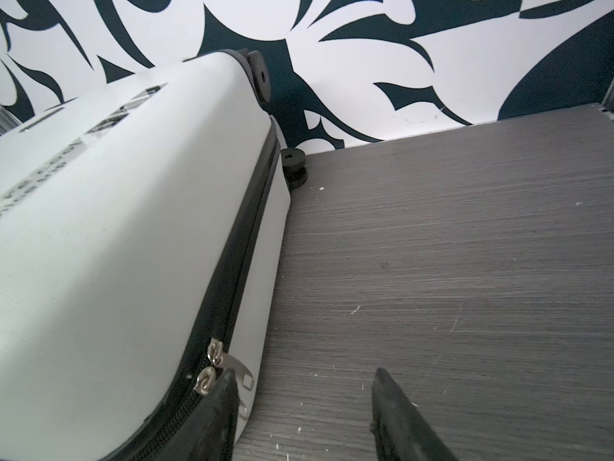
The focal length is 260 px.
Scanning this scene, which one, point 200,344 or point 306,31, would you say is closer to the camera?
point 200,344

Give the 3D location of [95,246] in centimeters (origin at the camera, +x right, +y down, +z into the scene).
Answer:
(-10.0, 0.7, 12.2)

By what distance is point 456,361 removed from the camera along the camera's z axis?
215 millimetres

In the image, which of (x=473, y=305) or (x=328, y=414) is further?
(x=473, y=305)

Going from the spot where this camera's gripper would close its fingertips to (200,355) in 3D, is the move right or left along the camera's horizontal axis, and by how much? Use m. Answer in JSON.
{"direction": "left", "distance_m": 0.062}

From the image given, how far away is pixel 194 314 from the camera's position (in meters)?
0.157

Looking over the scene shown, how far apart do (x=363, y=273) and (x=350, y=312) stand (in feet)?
0.156

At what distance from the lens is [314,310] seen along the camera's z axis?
0.925ft

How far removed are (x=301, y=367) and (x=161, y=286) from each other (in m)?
0.159

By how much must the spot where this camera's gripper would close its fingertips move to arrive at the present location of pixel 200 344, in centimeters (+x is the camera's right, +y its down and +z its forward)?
(-6.3, 1.3, 6.1)

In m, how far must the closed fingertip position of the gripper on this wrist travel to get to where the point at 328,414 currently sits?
0.153

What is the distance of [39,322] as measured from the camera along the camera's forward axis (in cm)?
10.0

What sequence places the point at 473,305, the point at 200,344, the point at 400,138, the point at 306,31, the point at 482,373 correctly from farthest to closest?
the point at 400,138 → the point at 306,31 → the point at 473,305 → the point at 482,373 → the point at 200,344

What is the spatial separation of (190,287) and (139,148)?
9.0 cm

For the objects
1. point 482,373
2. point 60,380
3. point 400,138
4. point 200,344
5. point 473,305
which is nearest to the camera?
point 60,380

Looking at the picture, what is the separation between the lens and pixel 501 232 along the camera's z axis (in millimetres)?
284

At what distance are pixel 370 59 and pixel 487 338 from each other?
402mm

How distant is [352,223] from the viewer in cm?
35.7

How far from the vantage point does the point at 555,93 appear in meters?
0.402

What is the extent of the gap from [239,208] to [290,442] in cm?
18.6

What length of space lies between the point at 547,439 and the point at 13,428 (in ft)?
0.937

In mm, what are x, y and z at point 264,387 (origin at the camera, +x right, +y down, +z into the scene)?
(-40, 139, 244)

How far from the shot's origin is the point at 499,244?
27.5 centimetres

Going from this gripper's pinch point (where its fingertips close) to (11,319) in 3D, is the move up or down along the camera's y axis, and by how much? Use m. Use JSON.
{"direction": "up", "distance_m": 0.020}

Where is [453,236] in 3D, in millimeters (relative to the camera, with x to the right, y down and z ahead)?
(168, 7, 297)

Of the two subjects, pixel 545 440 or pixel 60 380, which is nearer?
pixel 60 380

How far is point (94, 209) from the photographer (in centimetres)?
13.2
